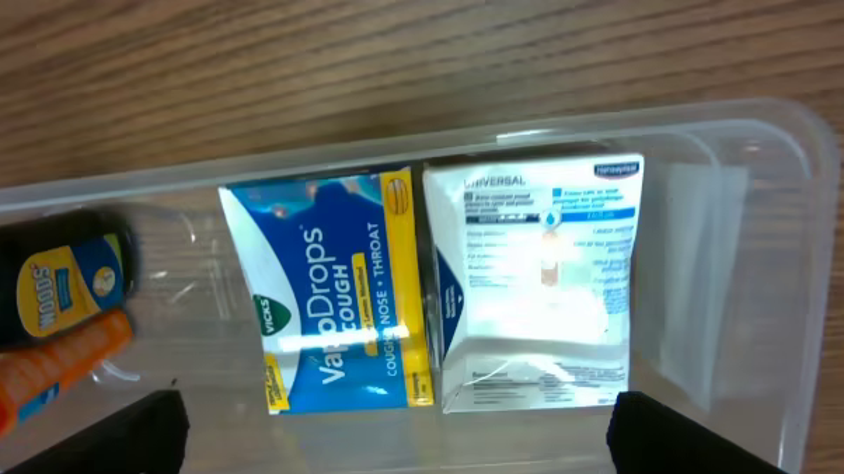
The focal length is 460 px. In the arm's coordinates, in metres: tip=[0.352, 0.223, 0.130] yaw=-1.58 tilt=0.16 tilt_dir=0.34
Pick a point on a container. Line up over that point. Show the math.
Container: pixel (733, 250)
Spot straight below the gripper: (405, 272)
Error right in the image ≈ 0.156 m
Error up in the image ≈ 0.000 m
Image right, in the arm's axes = (cos(yaw), sin(yaw)) = (cos(-1.58), sin(-1.58)) = (-0.009, -1.000)
Image up, in the arm's axes = (-sin(yaw), cos(yaw)) = (1.000, -0.009)
Move = error right · image right + error up · image up = 0.156 · (-0.009, -1.000) + 0.000 · (1.000, -0.009) = (-0.001, -0.156) m
Target = tip + move = (0.352, 0.223) + (-0.001, -0.156) = (0.351, 0.067) m
Distance to move = √((-0.001)² + (-0.156)²) = 0.156 m
Lined up before the move (within 0.02 m)? 0.156 ≥ 0.02, so no
